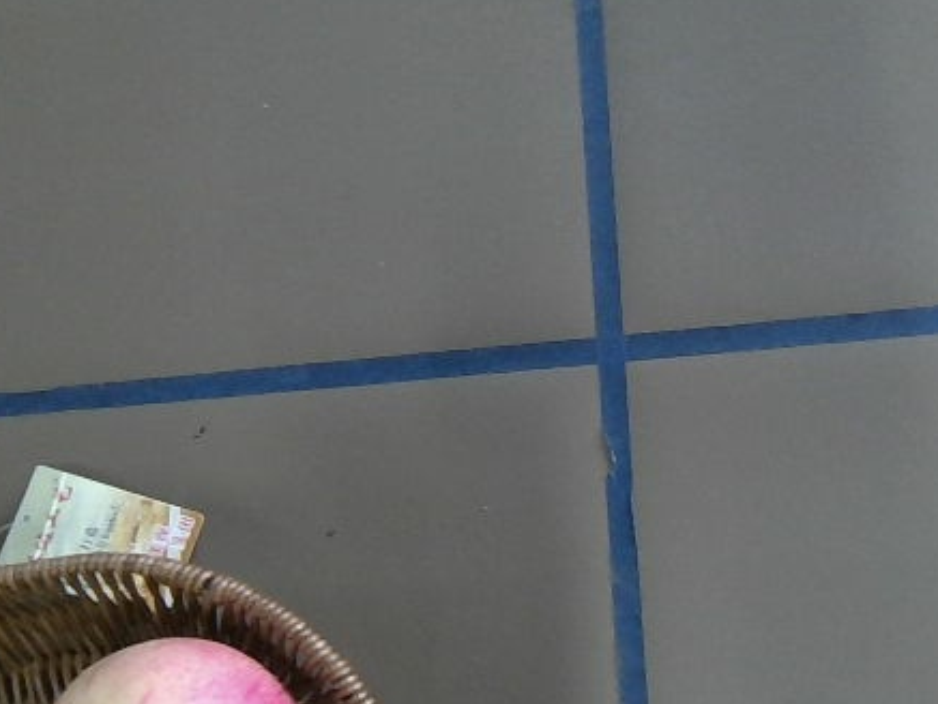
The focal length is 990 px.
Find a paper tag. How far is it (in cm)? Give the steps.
Location: (71, 514)
Opposite edges: (17, 515), (197, 510)
Apparent size = √((197 - 17)² + (515 - 510)²) = 180 px
Real size ≈ 7.1 cm
Depth = focal length × real size / apparent size = 990 × 7.1 / 180 = 39.0 cm
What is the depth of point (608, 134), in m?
0.369
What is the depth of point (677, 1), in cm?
36.8
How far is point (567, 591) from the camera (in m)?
0.362
